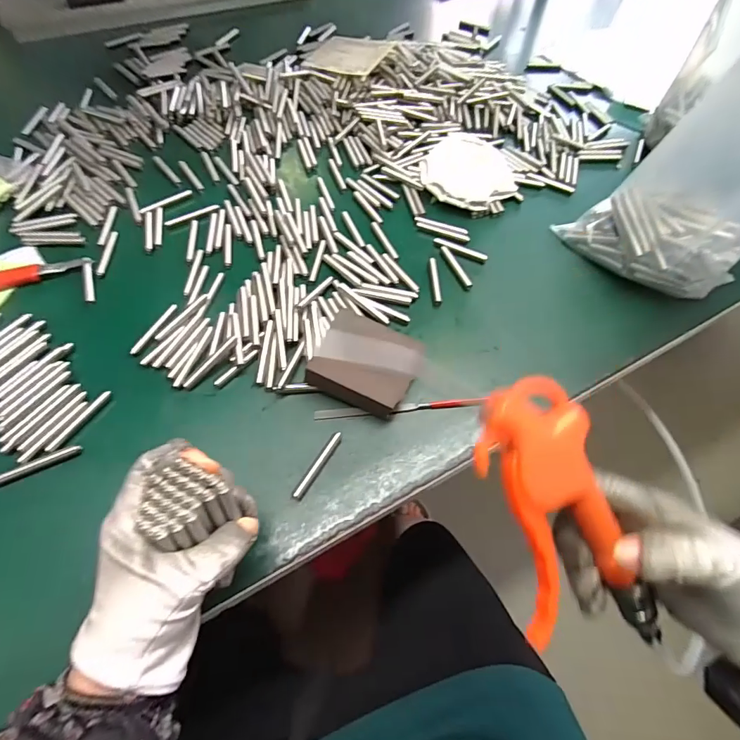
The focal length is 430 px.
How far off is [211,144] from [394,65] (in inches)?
11.01

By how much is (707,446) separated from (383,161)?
51.83 inches

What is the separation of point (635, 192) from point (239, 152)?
0.44 meters

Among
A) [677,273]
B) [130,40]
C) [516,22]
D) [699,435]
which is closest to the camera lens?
[677,273]

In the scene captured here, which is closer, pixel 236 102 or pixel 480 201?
pixel 480 201

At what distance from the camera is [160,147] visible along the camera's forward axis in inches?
21.11

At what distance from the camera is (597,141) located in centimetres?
58.9

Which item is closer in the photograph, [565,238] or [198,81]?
[565,238]

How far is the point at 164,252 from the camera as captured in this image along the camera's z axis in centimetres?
44.0

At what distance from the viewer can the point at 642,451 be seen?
55.4 centimetres

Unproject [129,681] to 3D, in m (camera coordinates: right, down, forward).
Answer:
(-0.122, 0.158, 0.219)

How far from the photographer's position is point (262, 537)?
305 mm

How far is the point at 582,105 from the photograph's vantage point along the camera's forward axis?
644mm

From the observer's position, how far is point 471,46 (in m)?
0.73

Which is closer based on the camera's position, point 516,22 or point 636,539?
point 636,539

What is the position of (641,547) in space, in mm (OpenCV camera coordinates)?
(132, 86, 209)

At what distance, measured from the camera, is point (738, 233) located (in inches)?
15.39

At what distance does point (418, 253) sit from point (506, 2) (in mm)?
974

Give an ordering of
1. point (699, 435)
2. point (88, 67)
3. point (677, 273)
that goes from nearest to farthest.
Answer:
1. point (677, 273)
2. point (88, 67)
3. point (699, 435)

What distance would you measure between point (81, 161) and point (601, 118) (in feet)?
2.29

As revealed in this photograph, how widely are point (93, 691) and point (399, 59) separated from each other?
2.476ft

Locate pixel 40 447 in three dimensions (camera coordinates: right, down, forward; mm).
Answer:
(-248, 58, 326)

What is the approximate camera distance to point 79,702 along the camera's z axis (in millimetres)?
210
